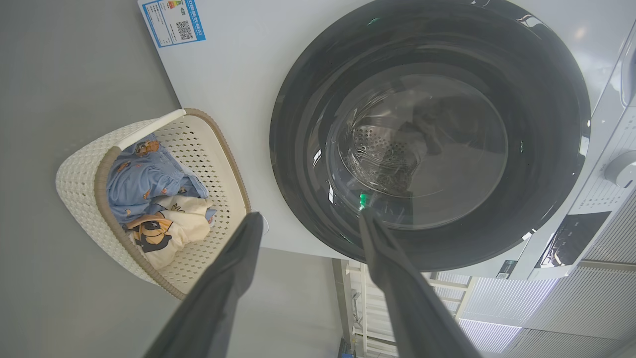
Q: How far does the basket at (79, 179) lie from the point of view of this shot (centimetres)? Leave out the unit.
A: 29.4
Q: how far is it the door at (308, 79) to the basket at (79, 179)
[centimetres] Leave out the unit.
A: 32.2
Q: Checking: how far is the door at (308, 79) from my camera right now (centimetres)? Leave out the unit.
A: 35.8
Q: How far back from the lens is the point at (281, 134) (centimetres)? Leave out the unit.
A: 41.7
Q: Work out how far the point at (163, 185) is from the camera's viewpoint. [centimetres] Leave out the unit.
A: 38.7
